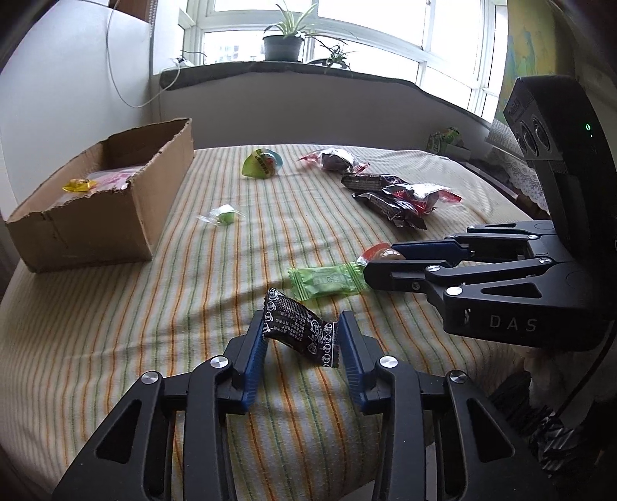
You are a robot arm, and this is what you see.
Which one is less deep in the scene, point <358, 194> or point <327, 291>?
point <327, 291>

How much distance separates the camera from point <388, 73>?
126.4 cm

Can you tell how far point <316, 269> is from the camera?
15.3 cm

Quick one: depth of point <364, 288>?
14.9 cm

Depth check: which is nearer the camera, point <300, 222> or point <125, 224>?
point <125, 224>

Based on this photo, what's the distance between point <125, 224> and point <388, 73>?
188.3 cm

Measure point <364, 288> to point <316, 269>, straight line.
3.4 cm

